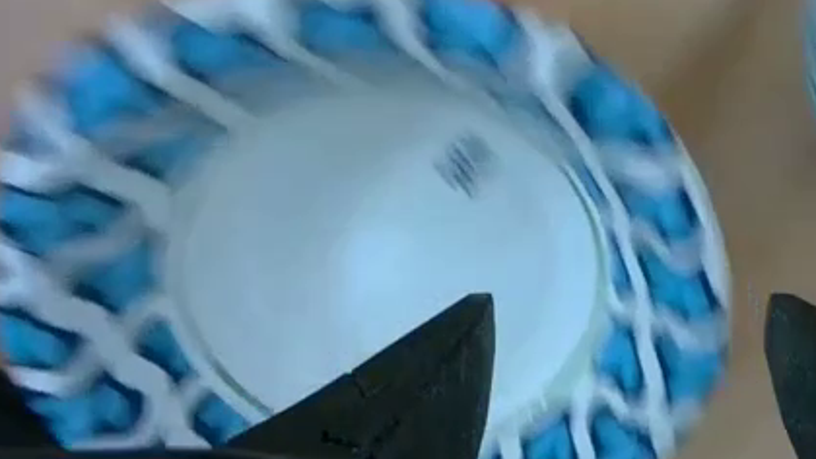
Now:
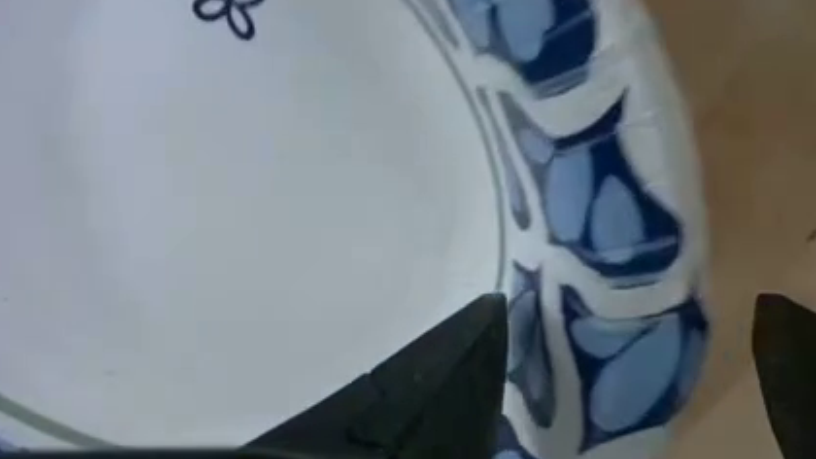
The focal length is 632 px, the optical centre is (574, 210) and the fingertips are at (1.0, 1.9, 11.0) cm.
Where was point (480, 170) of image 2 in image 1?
[589, 257]
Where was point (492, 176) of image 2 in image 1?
[597, 260]
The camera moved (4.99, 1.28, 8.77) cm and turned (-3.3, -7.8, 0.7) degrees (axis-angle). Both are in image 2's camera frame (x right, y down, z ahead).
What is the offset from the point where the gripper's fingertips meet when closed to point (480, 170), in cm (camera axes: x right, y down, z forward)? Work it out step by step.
Match in image 1: (589, 257)
Lens distortion: small
With the camera's turn undone = (589, 257) rotated by (3.3, 7.8, -0.7) degrees = (676, 220)
Shift in x = 676 - 480 = 196 px
Pixels from centre = 676 - 574 = 102 px
Depth = (focal length × move right - pixels from centre × move ahead) / shift = (632 × 4.99 - 102 × 8.77) / 196 = (3153.68 - 894.54) / 196 = 2259.14 / 196 = 11.5 cm
Right of the camera = (x - centre x) × depth / focal length = (480 - 574) × 11.5 / 632 = -1.7 cm
Down from the camera = (y - centre y) × depth / focal length = (170 - 210) × 11.5 / 632 = -0.7 cm
From the fingertips = (right, down, depth) - fingertips = (-1.7, -0.7, 11.5) - (1.0, 1.9, 11.0) = (-2.7, -2.6, 0.5) cm
Is that point where the fingertips would close? no
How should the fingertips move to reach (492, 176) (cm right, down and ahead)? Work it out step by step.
Match in image 1: (597, 260)
Lens distortion: small
With the camera's turn undone = (597, 260) rotated by (3.3, 7.8, -0.7) degrees = (684, 223)
Shift in x = 684 - 492 = 192 px
Pixels from centre = 684 - 574 = 110 px
Depth = (focal length × move right - pixels from centre × move ahead) / shift = (632 × 4.99 - 110 × 8.77) / 192 = (3153.68 - 964.7) / 192 = 2188.98 / 192 = 11.4 cm
Right of the camera = (x - centre x) × depth / focal length = (492 - 574) × 11.4 / 632 = -1.5 cm
Down from the camera = (y - centre y) × depth / focal length = (176 - 210) × 11.4 / 632 = -0.6 cm
From the fingertips = (right, down, depth) - fingertips = (-1.5, -0.6, 11.4) - (1.0, 1.9, 11.0) = (-2.5, -2.5, 0.4) cm
Is that point where the fingertips would close? no
